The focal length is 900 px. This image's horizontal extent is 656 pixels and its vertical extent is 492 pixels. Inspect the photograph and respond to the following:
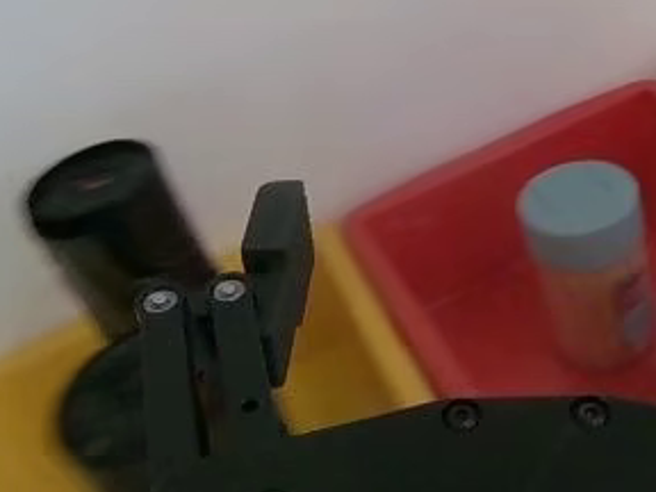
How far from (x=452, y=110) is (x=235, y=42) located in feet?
0.375

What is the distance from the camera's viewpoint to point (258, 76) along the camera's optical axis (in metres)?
0.404

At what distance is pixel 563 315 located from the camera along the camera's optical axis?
37.0 centimetres

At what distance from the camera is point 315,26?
0.402 meters

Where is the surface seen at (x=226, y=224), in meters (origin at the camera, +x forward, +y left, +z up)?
(0.429, 0.045, 0.011)

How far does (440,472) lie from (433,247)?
1.067 ft

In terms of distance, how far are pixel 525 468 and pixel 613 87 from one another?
0.399m

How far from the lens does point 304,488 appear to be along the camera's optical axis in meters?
0.112

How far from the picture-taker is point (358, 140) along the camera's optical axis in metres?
0.432

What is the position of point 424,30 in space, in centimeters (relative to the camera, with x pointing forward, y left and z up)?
(42.0, -4.6, 10.2)

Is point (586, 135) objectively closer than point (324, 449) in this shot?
No

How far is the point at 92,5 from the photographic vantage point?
37.0 cm

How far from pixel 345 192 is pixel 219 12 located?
10.7cm

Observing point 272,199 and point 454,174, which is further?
point 454,174

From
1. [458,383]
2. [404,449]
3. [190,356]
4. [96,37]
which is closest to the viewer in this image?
[404,449]

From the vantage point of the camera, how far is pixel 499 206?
0.434m

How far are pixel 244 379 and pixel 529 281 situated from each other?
324 mm

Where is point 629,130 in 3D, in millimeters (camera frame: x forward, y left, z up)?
(435, -152, 57)

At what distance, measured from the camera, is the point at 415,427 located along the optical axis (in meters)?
0.117

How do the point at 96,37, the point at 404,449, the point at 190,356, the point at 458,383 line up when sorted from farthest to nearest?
1. the point at 96,37
2. the point at 458,383
3. the point at 190,356
4. the point at 404,449

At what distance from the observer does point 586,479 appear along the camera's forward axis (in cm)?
10.7

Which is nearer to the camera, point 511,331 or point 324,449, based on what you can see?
point 324,449

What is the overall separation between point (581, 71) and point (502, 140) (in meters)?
0.067
